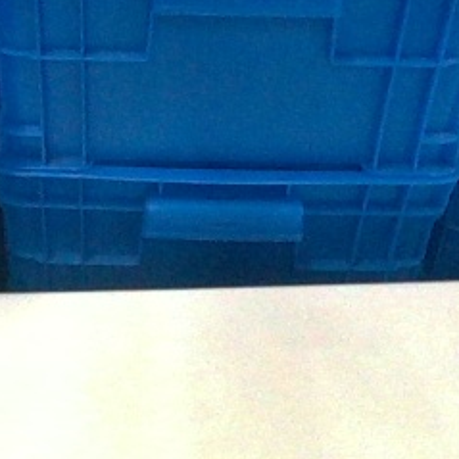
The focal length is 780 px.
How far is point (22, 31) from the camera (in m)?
0.452
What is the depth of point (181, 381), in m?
0.416
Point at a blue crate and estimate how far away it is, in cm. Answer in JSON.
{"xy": [237, 41], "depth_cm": 45.1}
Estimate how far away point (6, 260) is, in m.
0.591
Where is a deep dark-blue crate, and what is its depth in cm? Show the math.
Location: (96, 227)
Opposite edges: (7, 225), (429, 234)
Size in pixels = sqrt((429 - 7)**2 + (234 - 225)**2) = 422 px
Actual size ~ 28.6 cm
Distance from the camera = focal length * actual size / size in pixels = 780 * 28.6 / 422 = 52.9 cm
